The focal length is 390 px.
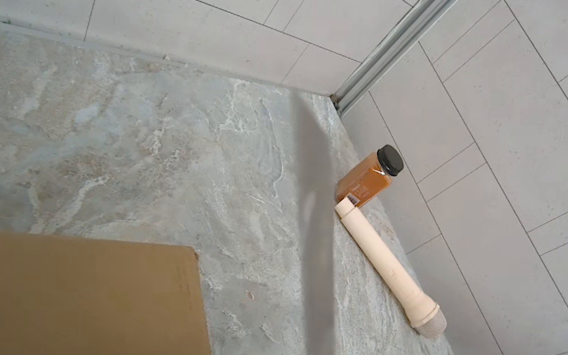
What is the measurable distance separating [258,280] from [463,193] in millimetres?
404

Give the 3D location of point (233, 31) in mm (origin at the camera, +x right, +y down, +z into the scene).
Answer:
(-68, -185, 577)

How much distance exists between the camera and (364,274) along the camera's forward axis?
541mm

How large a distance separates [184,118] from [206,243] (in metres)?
0.16

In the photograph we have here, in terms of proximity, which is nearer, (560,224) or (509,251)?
(560,224)

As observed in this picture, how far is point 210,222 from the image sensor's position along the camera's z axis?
0.43 metres

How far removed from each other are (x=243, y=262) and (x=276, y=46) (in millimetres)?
344

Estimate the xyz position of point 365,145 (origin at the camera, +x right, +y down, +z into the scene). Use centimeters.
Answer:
(16.6, -5.6, 78.1)

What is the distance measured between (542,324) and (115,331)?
61.5 cm

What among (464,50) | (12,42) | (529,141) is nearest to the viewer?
(12,42)

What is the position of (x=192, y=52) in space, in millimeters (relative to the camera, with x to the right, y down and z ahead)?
(-125, -157, 576)

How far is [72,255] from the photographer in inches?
8.23

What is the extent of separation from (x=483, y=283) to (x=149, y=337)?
0.58 metres

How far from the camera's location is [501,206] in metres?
0.59

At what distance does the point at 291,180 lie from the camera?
55.6 centimetres

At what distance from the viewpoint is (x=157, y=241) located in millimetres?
388

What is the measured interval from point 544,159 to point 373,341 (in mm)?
359

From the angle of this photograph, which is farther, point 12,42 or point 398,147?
point 398,147

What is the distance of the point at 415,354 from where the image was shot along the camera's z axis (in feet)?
1.69

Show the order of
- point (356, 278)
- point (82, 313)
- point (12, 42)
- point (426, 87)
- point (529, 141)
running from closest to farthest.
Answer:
1. point (82, 313)
2. point (12, 42)
3. point (356, 278)
4. point (529, 141)
5. point (426, 87)

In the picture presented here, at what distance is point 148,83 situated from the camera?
0.49 m

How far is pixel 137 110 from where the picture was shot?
46.2cm

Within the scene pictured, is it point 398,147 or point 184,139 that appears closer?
point 184,139
